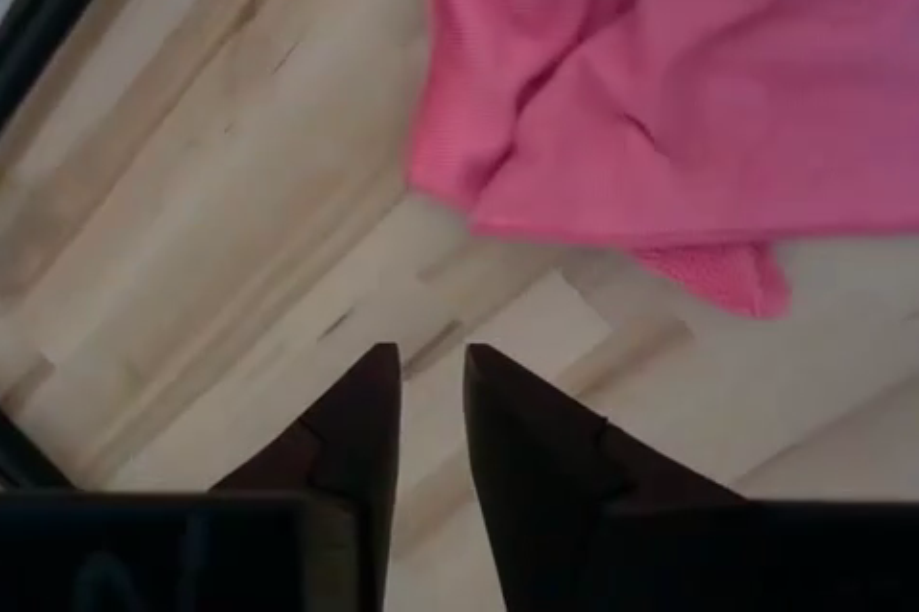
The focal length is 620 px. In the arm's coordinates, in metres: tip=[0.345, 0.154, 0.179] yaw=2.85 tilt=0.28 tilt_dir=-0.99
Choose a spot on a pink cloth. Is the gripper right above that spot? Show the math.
Pink cloth: at (687, 106)
Where the gripper would land: (493, 245)
Error right in the image ≈ 0.077 m
Error up in the image ≈ 0.061 m
Image right, in the arm's axes = (cos(yaw), sin(yaw)) = (cos(2.85), sin(2.85)) = (-0.958, 0.287)
Image up, in the arm's axes = (-sin(yaw), cos(yaw)) = (-0.287, -0.958)
Move = error right × image right + error up × image up = 0.077 × (-0.958, 0.287) + 0.061 × (-0.287, -0.958) = (-0.091, -0.036) m
Goal = tip + move = (0.345, 0.154) + (-0.091, -0.036) = (0.254, 0.118) m
Distance to move = √((-0.091)² + (-0.036)²) = 0.098 m
Lined up (within 0.02 m)? 0.098 ≥ 0.02, so no
